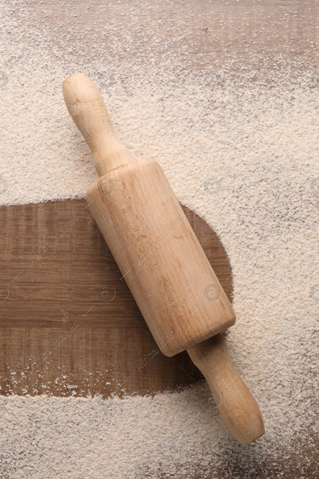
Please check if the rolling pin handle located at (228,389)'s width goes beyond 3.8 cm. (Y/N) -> N
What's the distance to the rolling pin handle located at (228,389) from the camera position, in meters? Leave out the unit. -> 0.271
